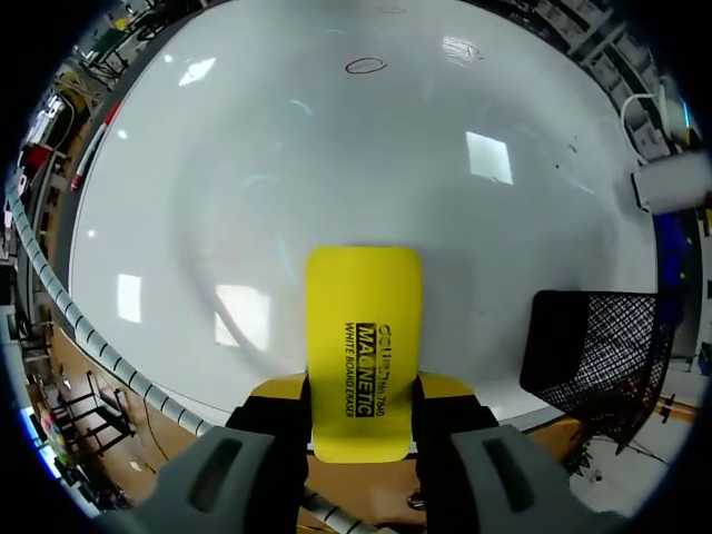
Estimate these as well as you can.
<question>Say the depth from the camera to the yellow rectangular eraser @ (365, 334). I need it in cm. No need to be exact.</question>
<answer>Maybe 9 cm.</answer>
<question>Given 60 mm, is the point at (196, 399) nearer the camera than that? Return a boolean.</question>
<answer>False</answer>
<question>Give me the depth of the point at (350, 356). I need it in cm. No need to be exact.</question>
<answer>Its depth is about 9 cm.</answer>
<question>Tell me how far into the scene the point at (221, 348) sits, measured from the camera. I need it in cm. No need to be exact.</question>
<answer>Close to 12 cm.</answer>
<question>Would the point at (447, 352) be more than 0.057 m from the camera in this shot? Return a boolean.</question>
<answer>True</answer>
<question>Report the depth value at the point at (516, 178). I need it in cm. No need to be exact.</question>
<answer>13 cm, roughly.</answer>
